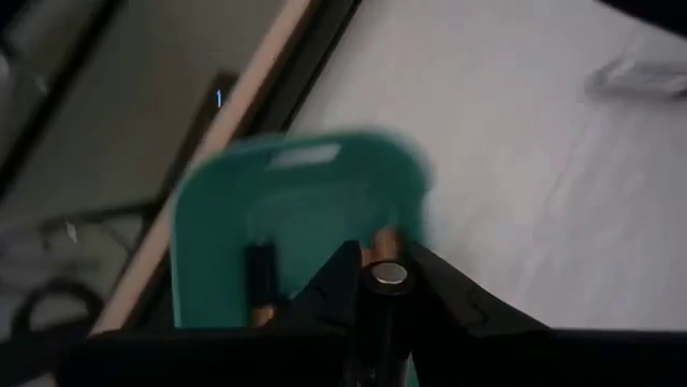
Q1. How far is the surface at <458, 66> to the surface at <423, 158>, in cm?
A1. Around 5.6 cm, point to point.

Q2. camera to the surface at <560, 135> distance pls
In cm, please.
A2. About 18.5 cm.

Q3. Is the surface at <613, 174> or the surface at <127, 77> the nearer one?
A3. That would be the surface at <613, 174>.

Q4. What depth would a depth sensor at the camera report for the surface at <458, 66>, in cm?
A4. I'd estimate 19.2 cm.

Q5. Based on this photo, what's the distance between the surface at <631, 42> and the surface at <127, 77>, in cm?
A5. Estimated: 108.8 cm.

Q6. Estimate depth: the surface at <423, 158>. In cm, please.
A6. 18.8 cm, roughly.

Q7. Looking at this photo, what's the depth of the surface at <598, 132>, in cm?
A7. The camera is 18.3 cm from the surface at <598, 132>.

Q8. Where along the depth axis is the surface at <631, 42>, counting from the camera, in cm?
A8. About 18.8 cm from the camera.

